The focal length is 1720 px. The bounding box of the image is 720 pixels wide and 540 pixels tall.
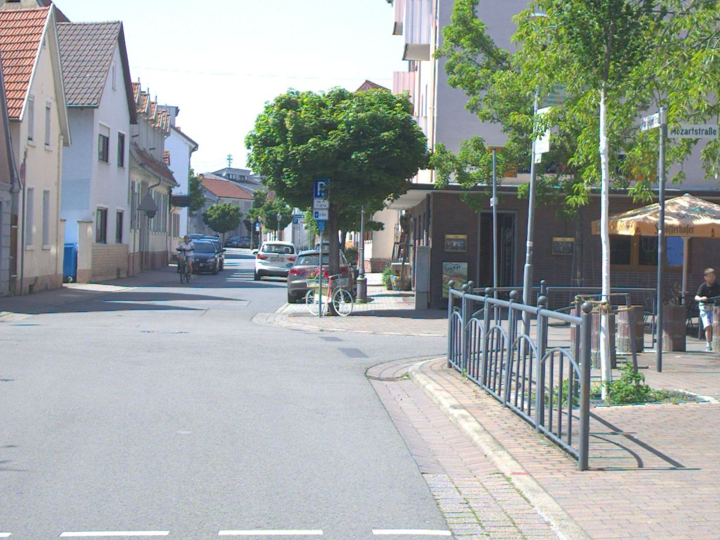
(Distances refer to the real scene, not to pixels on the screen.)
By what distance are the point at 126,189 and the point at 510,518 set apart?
173 ft

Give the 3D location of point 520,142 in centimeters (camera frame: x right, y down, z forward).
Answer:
(375, -296, 4039)

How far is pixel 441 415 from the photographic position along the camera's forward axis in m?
15.6

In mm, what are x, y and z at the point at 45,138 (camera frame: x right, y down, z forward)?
(-8537, -3546, 46697)

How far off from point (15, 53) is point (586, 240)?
571 inches

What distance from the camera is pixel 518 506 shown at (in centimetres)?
965

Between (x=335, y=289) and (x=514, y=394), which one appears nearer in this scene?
(x=514, y=394)

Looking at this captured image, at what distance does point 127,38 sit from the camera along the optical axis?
198 feet

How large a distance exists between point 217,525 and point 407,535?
3.29 feet

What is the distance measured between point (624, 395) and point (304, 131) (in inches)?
910

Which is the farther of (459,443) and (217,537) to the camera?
(459,443)

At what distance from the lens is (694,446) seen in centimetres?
1209

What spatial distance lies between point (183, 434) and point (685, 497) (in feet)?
16.5

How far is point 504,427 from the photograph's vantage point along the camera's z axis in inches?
531

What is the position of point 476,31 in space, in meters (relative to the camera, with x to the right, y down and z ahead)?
(2.37, -4.84, 35.18)

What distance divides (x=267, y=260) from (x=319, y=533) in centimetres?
5940

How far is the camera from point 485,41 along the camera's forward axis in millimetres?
34859

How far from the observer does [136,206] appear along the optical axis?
209ft

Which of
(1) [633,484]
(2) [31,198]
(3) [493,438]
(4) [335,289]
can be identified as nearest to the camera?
(1) [633,484]

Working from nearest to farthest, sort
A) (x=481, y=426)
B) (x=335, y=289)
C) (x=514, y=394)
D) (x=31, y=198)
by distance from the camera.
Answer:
(x=481, y=426) < (x=514, y=394) < (x=335, y=289) < (x=31, y=198)

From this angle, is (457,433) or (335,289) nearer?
(457,433)

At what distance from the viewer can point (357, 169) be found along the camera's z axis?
37261 millimetres

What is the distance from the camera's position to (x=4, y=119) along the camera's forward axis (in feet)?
135
